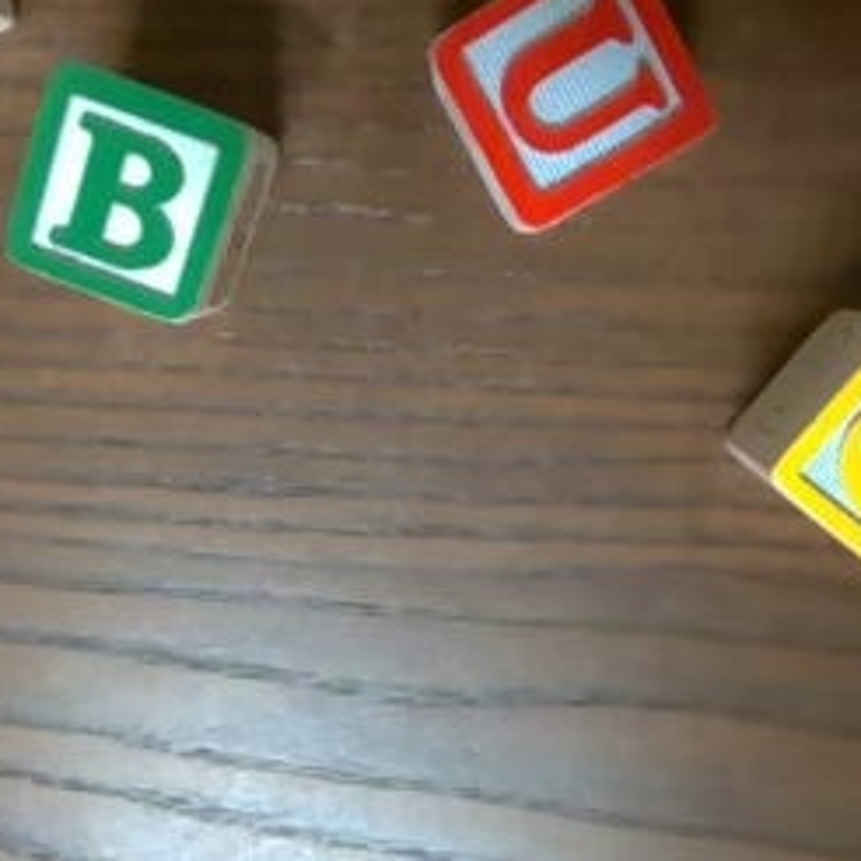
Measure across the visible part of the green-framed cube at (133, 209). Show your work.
Physical span ~ 3.0 cm
Endpoints: (101, 295), (175, 98)
Span in pixels = sqrt((175 - 101)**2 + (295 - 98)**2) = 210 px
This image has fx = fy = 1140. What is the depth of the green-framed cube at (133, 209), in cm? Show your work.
Depth = focal length * physical span / span in pixels = 1140 * 3.0 / 210 = 16.3 cm
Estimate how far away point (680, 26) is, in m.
0.179
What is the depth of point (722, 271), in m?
0.188
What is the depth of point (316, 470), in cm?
20.2
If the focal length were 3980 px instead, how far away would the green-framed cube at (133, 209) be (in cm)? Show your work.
Depth = focal length * physical span / span in pixels = 3980 * 3.0 / 210 = 56.9 cm
